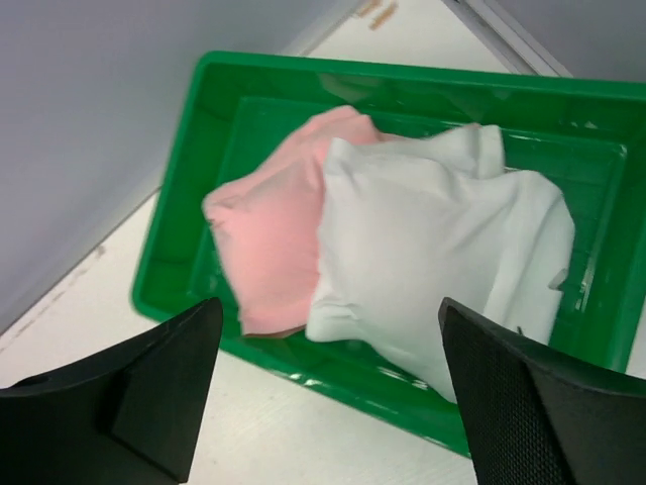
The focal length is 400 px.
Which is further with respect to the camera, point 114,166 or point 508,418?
point 114,166

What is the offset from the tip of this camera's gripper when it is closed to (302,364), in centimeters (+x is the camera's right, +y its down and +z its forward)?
(-2.0, 6.7, 14.2)

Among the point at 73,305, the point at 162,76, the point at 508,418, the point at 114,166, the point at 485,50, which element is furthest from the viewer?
the point at 73,305

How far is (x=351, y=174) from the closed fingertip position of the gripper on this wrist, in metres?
0.137

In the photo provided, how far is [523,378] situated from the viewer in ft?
0.270

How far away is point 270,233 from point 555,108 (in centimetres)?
22.6

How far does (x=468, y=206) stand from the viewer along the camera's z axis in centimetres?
26.1

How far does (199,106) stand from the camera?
0.359m

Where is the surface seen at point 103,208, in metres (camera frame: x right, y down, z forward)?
(-0.267, -0.047, 0.462)

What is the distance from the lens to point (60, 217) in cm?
43.8

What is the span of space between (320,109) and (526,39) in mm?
183

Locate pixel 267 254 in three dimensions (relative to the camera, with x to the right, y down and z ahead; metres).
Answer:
(-0.052, 0.004, 0.328)

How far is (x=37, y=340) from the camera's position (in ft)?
1.595

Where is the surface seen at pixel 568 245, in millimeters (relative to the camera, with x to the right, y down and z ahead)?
(158, -3, 262)

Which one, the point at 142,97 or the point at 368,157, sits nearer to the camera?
the point at 368,157

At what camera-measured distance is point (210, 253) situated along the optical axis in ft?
1.292

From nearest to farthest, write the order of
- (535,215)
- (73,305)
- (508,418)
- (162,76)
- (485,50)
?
(508,418), (535,215), (485,50), (162,76), (73,305)

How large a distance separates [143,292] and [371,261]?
21.5cm

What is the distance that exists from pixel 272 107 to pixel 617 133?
0.943 feet

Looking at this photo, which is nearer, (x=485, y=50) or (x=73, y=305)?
(x=485, y=50)

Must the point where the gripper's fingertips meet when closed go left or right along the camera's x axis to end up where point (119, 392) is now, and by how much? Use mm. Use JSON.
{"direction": "left", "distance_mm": 41}

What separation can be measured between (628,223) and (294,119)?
0.920 ft

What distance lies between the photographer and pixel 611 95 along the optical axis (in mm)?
233

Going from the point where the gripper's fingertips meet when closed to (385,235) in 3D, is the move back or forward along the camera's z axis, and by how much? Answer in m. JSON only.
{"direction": "forward", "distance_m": 0.110}

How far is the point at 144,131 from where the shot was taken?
403mm

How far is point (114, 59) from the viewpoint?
12.77 inches

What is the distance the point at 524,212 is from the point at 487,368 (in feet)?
0.608
